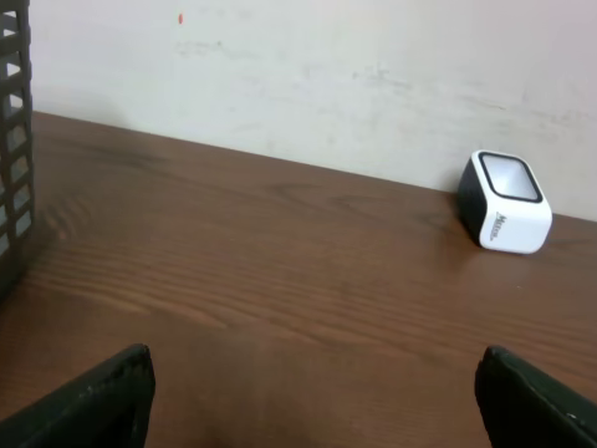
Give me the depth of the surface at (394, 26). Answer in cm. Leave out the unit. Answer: 50.7
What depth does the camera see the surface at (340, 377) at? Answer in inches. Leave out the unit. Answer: 11.7
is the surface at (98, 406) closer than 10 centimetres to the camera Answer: Yes
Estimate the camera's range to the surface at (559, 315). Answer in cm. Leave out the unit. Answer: 40.4
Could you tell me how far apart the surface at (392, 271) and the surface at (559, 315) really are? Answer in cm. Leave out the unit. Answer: 17.7
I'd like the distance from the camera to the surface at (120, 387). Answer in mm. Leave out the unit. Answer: 86
